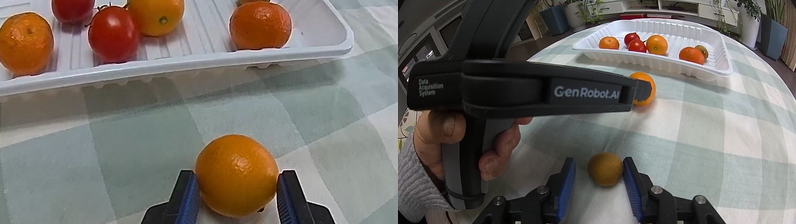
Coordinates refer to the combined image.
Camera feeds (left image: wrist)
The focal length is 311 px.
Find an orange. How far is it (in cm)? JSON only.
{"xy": [237, 175], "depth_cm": 11.7}
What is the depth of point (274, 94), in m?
0.19
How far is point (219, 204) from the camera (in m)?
0.12
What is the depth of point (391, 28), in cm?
28.7
